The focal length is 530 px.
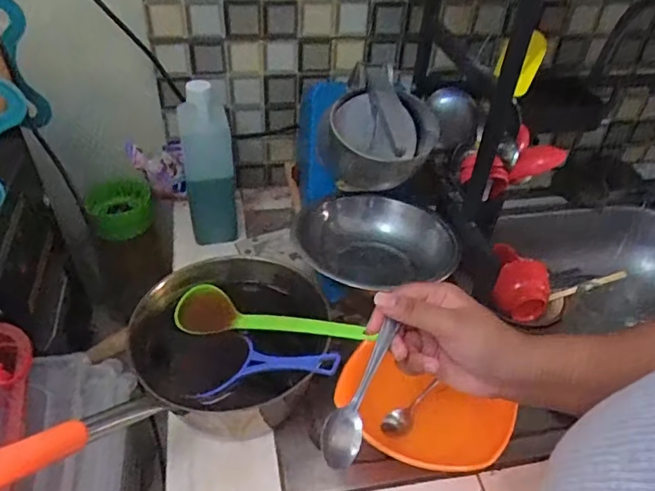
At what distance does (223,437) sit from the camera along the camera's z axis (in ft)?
1.73

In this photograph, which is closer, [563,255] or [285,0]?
[285,0]

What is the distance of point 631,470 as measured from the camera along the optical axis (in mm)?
260

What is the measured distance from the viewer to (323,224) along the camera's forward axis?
0.62m

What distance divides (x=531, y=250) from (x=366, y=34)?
1.537 ft

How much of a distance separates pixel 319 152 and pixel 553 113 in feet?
1.35

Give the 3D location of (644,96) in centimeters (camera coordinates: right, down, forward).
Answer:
(53.1, -25.0, 88.3)

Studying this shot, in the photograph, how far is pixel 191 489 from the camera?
49.7 centimetres

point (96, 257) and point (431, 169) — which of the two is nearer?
point (431, 169)

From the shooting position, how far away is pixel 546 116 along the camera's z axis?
0.81 metres

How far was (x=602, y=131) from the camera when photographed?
91.4cm

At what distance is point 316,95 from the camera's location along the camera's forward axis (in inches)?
25.21

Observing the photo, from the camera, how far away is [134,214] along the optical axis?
798 millimetres

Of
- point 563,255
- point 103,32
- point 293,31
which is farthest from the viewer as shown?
point 563,255

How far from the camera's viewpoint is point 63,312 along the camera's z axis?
722mm

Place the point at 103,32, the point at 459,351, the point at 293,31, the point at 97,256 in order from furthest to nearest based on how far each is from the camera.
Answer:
1. the point at 97,256
2. the point at 293,31
3. the point at 103,32
4. the point at 459,351

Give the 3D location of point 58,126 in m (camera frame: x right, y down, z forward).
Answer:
(-0.384, -0.170, 0.752)

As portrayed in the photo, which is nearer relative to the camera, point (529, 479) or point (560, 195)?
point (529, 479)

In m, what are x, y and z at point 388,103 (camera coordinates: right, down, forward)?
(0.063, -0.146, 0.542)

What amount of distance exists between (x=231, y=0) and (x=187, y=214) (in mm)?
290

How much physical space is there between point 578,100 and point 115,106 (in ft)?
2.30

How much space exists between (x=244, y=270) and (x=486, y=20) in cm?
54.9

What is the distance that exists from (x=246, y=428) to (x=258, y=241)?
30.1 cm
